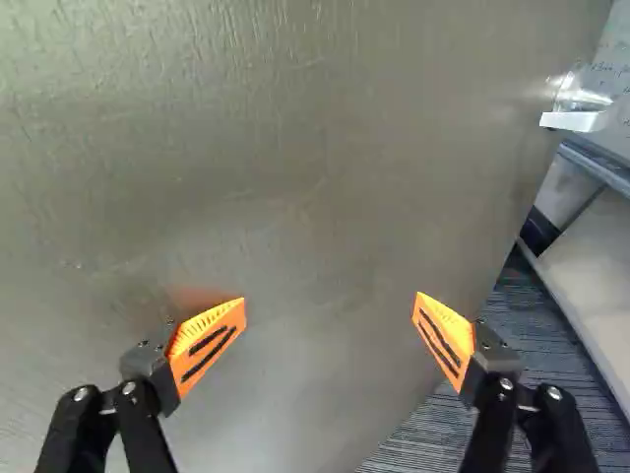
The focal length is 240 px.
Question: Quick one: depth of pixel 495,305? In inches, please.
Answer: 45.4 in.

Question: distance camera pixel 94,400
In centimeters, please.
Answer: 9.6 cm.

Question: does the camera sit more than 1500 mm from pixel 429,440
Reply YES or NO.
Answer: NO.

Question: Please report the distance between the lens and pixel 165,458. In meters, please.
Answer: 0.076 m.

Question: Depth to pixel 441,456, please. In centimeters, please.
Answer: 76.1 cm.

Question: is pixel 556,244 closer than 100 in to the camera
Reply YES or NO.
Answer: YES.

